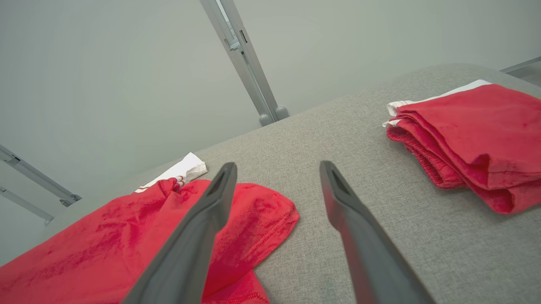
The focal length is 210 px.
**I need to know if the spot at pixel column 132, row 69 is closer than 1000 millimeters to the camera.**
yes

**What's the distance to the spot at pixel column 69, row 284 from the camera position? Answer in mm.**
about 255 millimeters

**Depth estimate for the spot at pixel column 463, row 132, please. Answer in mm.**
about 189 millimeters

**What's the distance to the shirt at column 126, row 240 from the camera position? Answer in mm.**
about 285 millimeters

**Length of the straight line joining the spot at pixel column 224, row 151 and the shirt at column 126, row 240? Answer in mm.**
about 207 millimeters

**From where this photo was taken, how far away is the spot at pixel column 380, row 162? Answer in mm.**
about 248 millimeters

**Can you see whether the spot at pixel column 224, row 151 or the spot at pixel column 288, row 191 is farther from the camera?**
the spot at pixel column 224, row 151

